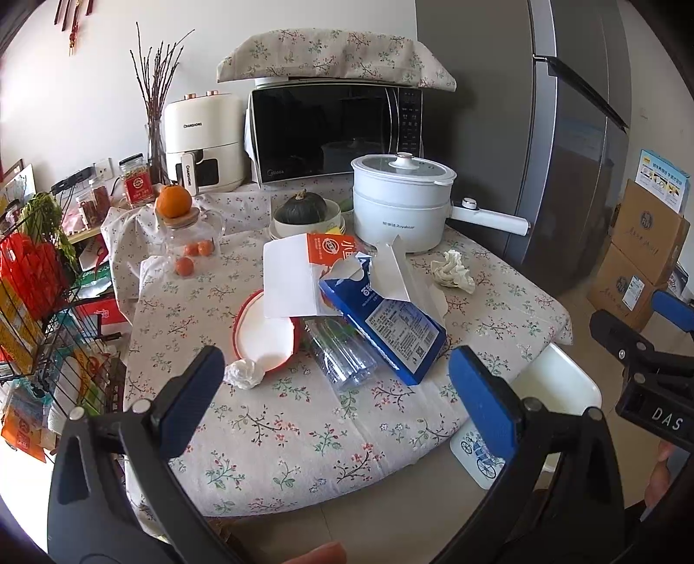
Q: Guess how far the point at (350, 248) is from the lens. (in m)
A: Around 0.39 m.
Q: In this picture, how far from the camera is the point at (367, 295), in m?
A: It's roughly 0.32 m from the lens.
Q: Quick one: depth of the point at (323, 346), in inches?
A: Depth: 12 in.
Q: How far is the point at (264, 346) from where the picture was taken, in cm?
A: I'd say 34 cm.
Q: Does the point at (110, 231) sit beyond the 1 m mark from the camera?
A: No
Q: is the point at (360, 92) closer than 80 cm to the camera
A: Yes
